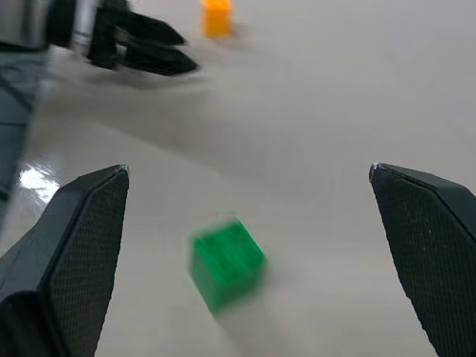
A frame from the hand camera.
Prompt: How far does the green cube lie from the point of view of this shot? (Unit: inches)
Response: About 7.9 inches.

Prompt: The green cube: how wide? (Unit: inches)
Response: About 1.6 inches.

